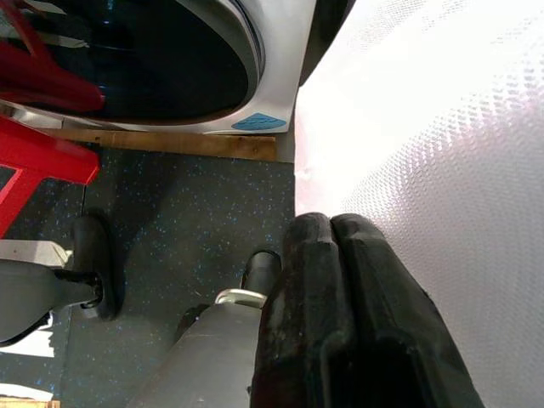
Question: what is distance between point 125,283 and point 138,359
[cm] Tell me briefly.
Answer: Between point 125,283 and point 138,359, the distance is 14.8 cm.

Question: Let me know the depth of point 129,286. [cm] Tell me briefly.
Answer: The camera is separated from point 129,286 by 65.4 cm.

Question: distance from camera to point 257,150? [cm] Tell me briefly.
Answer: From the lens, point 257,150 is about 72.9 cm away.

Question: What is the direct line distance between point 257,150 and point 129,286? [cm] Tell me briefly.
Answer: The straight-line distance between point 257,150 and point 129,286 is 37.3 cm.

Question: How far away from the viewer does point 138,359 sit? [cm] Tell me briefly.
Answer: The camera sees point 138,359 at a depth of 64.8 cm.

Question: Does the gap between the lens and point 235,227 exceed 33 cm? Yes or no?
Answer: Yes.

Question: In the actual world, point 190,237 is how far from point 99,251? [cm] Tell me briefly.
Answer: The Euclidean distance from point 190,237 to point 99,251 measures 16.8 cm.

